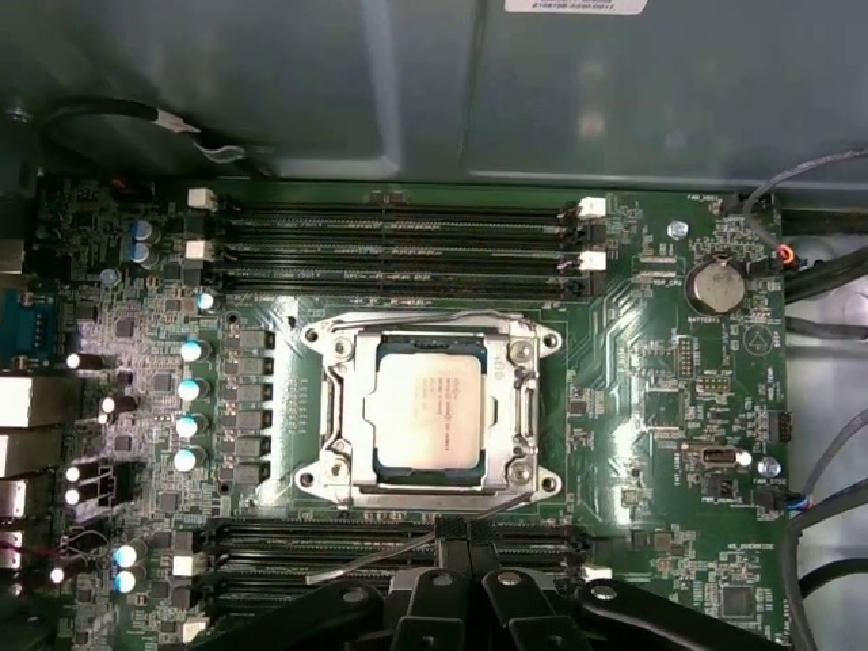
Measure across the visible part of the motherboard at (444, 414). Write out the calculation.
True span: about 27.9 cm
Edges: (31, 414), (787, 414)
Span in pixels = 787 - 31 = 756 px
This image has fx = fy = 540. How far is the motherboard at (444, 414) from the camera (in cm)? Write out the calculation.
Distance from the camera = focal length * true span / span in pixels = 540 * 27.9 / 756 = 19.9 cm
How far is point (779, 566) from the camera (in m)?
0.208
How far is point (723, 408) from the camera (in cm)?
21.3
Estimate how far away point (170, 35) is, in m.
0.134
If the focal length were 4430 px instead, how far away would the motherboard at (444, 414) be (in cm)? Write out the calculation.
Distance from the camera = focal length * true span / span in pixels = 4430 * 27.9 / 756 = 163.5 cm
